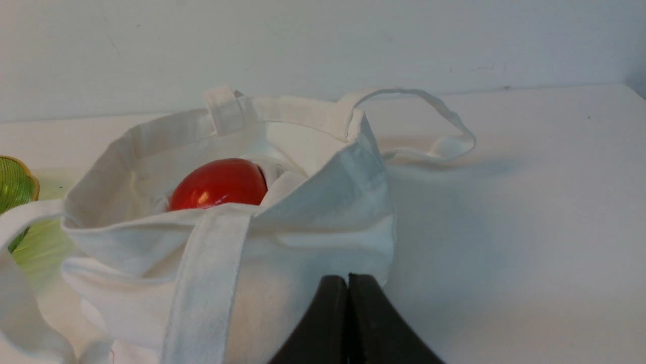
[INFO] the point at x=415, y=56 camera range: 0.543 meters.
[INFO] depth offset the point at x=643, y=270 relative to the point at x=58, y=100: -0.239 meters.
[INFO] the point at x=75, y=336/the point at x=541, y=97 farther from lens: The point at x=541, y=97.
